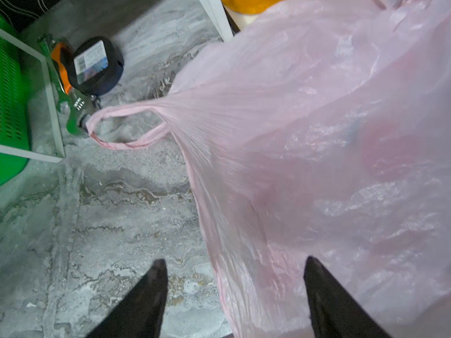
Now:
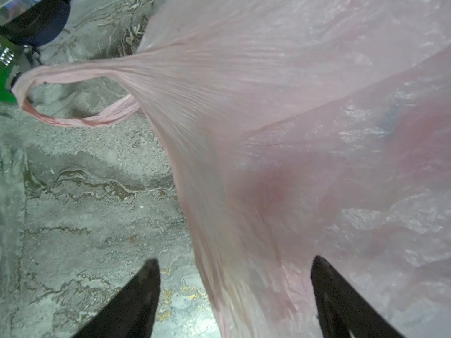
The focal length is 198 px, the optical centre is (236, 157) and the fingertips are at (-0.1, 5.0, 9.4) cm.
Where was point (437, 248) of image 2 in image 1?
[389, 228]
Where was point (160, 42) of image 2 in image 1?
[183, 87]
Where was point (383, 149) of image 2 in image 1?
[344, 154]
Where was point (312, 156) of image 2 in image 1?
[291, 161]
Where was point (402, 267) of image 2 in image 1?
[362, 244]
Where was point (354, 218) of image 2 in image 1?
[324, 207]
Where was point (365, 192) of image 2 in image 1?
[331, 187]
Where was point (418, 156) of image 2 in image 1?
[369, 157]
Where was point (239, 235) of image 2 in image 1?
[235, 224]
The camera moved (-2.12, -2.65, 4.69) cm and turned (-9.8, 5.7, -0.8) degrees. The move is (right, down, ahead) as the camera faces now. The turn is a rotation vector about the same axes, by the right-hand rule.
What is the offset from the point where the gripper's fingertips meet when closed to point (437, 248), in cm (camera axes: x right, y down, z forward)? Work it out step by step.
Match in image 1: (389, 228)
Lens distortion: small
Corrected for the turn = (389, 228) rotated by (9.8, -5.7, 0.8) degrees = (353, 190)
Shift in x = 353 − 437 = -84 px
Pixels from centre = 353 − 236 = 117 px
Depth = (focal length × move right − pixels from centre × move ahead) / shift = (198 × (-2.12) − 117 × 4.69) / (-84) = (-419.76 − 548.73) / (-84) = -968.49 / (-84) = 11.5 cm
Right of the camera ≈ 11.7 cm
Down from the camera ≈ 5.0 cm
From the fingertips = (right, down, depth) − fingertips = (11.7, 5.0, 11.5) − (-0.1, 5.0, 9.4) = (11.8, 0.0, 2.1) cm
Between the fingers? no
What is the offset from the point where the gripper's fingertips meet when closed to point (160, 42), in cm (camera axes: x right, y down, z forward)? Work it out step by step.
Match in image 1: (183, 87)
Lens distortion: small
Corrected for the turn = (183, 87) rotated by (9.8, -5.7, 0.8) degrees = (157, 42)
Shift in x = 157 − 160 = -3 px, too small to triangulate
Depth ≈ 11.6 cm
Right of the camera ≈ -4.4 cm
Down from the camera ≈ -6.3 cm
From the fingertips = (right, down, depth) − fingertips = (-4.4, -6.3, 11.6) − (-0.1, 5.0, 9.4) = (-4.3, -11.3, 2.2) cm
Between the fingers? no
